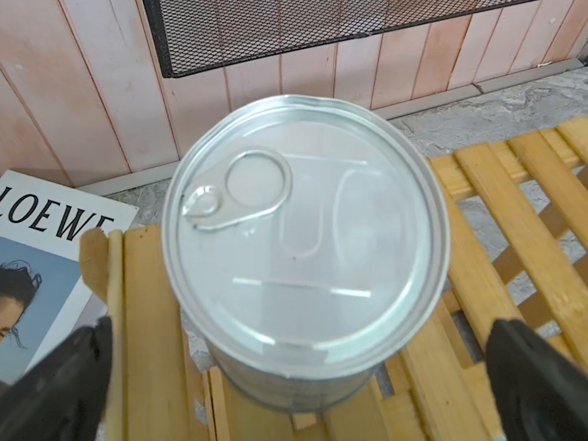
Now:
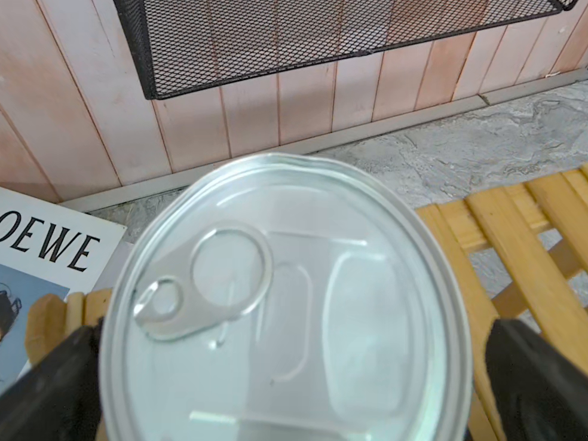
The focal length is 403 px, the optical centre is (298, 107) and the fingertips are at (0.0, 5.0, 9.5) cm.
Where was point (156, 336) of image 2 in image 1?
[202, 227]
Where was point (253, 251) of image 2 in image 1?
[275, 168]
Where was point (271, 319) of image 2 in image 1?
[292, 215]
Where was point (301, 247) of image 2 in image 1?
[314, 165]
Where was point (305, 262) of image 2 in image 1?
[317, 176]
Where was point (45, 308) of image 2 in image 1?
[93, 237]
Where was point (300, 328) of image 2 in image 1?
[315, 221]
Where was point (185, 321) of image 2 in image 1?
[224, 217]
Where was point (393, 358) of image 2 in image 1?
[389, 242]
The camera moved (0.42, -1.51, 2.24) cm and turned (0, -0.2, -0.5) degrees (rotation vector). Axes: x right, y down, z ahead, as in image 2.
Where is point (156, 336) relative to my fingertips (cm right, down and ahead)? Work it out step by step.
Same point in image 1: (202, 227)
Lens distortion: small
Without the rotation = (202, 227) rotated by (0, 0.2, 0.5) degrees = (202, 226)
Disparity in y = 226 - 336 = -110 px
Pixels from centre = 226 - 107 = 119 px
Depth = (focal length × move down - pixels from centre × move ahead) / disparity = (403 × (-1.51) - 119 × 2.24) / (-110) = (-608.53 - 266.56) / (-110) = -875.09 / (-110) = 8.0 cm
Right of the camera ≈ -2.8 cm
Down from the camera ≈ 4.2 cm
Offset = (right, down, depth) - fingertips = (-2.8, 4.2, 8.0) - (0.0, 5.0, 9.5) = (-2.8, -0.8, -1.5) cm
If I closed now, would that point be between the fingertips? maybe
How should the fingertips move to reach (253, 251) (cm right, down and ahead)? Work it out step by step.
Same point in image 1: (275, 168)
Lens distortion: small
Without the rotation = (275, 168) rotated by (0, 0.2, 0.5) degrees = (276, 168)
Disparity in y = 168 - 251 = -83 px
Pixels from centre = 168 - 107 = 61 px
Depth = (focal length × move down - pixels from centre × move ahead) / disparity = (403 × (-1.51) - 61 × 2.24) / (-83) = (-608.53 - 136.64) / (-83) = -745.17 / (-83) = 9.0 cm
Right of the camera ≈ -1.0 cm
Down from the camera ≈ 3.0 cm
Offset = (right, down, depth) - fingertips = (-1.0, 3.0, 9.0) - (0.0, 5.0, 9.5) = (-1.0, -2.0, -0.5) cm
If I closed now, would that point be between the fingertips? no
